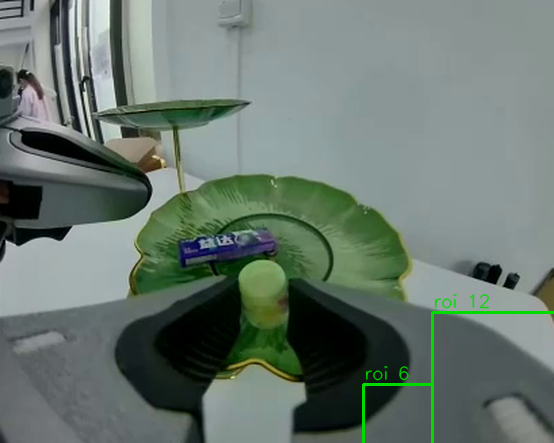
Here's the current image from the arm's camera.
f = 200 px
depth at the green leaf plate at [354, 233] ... 18.1 cm
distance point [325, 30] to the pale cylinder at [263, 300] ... 50.8 cm
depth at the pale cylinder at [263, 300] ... 10.8 cm
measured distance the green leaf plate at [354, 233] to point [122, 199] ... 17.7 cm
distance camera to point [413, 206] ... 45.8 cm
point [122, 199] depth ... 9.6 cm
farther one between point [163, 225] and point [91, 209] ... Point [163, 225]
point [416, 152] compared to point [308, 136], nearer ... Point [416, 152]
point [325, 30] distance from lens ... 32.0 cm
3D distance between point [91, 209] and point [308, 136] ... 47.8 cm
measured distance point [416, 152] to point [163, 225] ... 49.1 cm
